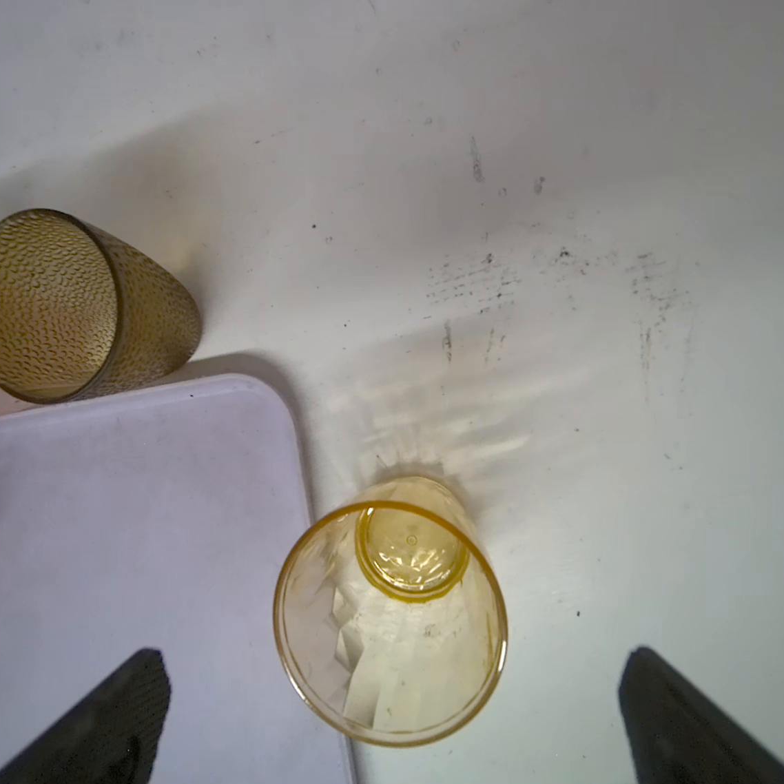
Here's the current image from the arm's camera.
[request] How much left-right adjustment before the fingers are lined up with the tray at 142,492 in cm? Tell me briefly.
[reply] Maybe 14.3 centimeters left.
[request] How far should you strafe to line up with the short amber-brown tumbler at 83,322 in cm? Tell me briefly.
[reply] Probably 15.9 centimeters left.
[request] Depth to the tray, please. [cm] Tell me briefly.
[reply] The depth is 26.8 centimeters.
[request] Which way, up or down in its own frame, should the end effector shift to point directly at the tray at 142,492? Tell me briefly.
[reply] It's down in the gripper's frame.
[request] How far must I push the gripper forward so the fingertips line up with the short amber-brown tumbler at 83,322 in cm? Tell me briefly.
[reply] The short amber-brown tumbler at 83,322 is 17.2 centimeters ahead.
